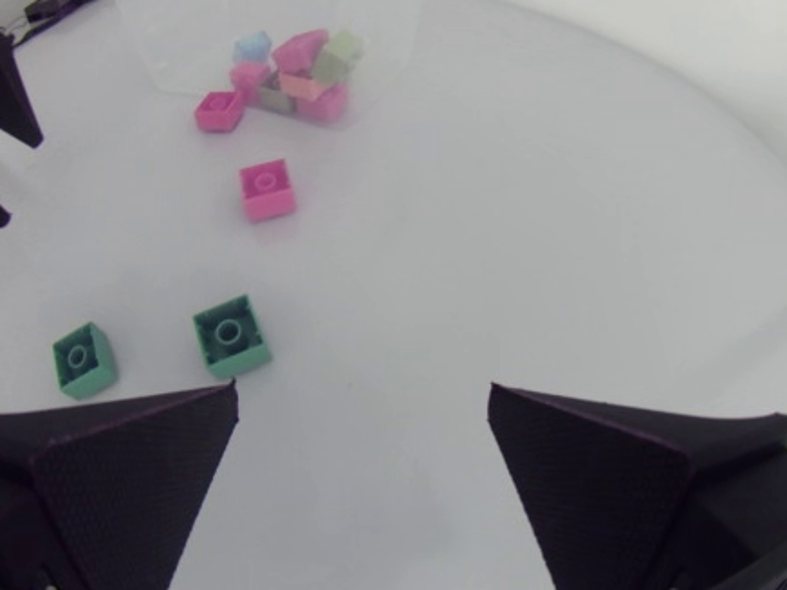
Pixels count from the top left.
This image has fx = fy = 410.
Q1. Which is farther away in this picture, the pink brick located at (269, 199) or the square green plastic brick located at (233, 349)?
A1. the pink brick

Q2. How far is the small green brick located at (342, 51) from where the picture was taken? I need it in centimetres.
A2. 24.8cm

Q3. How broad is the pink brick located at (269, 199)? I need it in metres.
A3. 0.029m

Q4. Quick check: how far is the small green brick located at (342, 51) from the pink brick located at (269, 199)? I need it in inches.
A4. 4.6in

